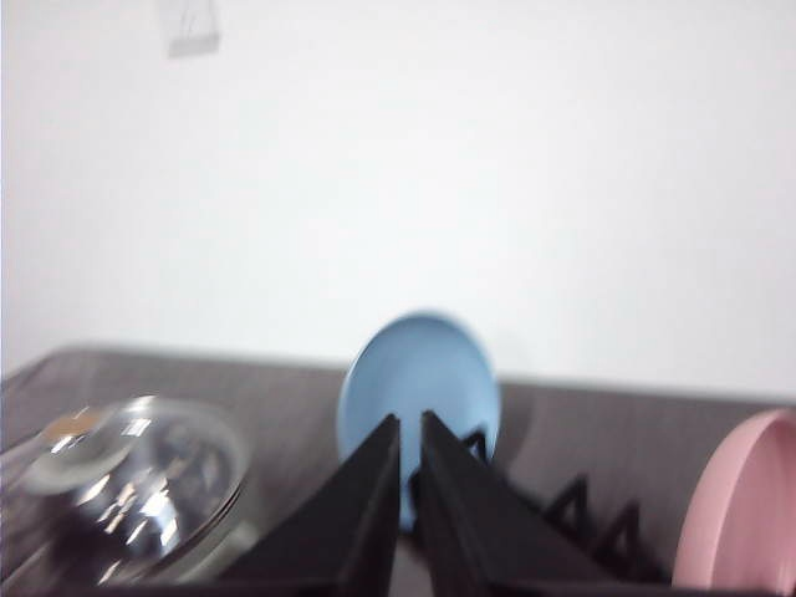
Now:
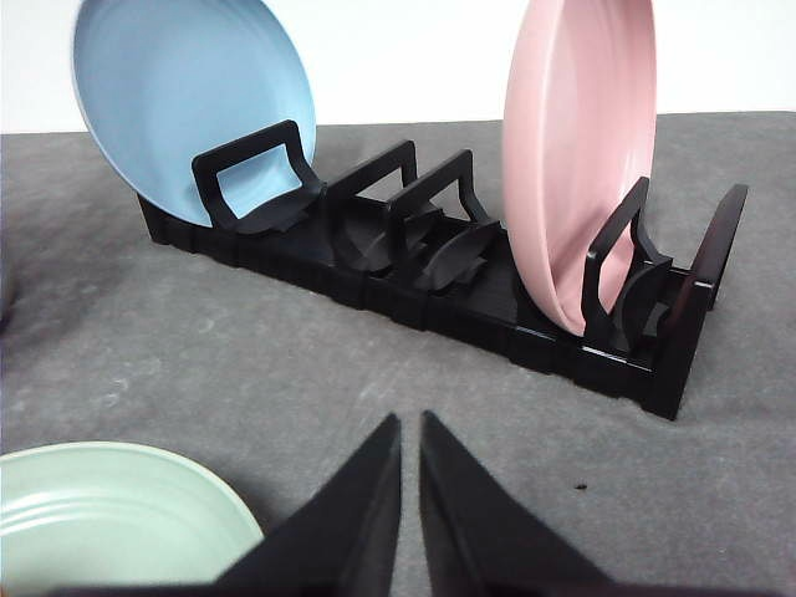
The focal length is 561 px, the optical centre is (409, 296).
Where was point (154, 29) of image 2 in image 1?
[391, 367]
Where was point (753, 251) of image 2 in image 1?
out of view
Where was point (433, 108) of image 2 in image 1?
[596, 376]
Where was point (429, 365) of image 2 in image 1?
out of view
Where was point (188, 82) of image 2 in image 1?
[408, 400]
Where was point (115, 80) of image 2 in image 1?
[363, 413]
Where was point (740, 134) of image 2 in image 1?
out of view
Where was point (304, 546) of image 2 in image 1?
on the gripper
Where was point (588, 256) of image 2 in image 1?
out of view
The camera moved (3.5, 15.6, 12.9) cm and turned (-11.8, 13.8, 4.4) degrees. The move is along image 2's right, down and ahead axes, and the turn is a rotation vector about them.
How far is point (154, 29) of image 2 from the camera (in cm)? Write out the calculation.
Same point in image 1: (391, 367)
Lens distortion: small
With the camera's turn undone = (391, 367) rotated by (11.8, -13.8, -4.4) degrees = (253, 258)
Shift in y = 258 − 29 = 229 px
Pixels from centre = 258 − 296 = -38 px
Depth = (focal length × move down − pixels from centre × move ahead) ÷ shift = (561 × 15.6 − (-38) × 12.9) ÷ 229 = (8751.6 − (-490.2)) ÷ 229 = 9241.8 ÷ 229 = 40.4 cm
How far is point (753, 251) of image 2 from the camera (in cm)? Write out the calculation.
Same point in image 1: out of view, so can't triangulate
Depth ≈ 40.3 cm
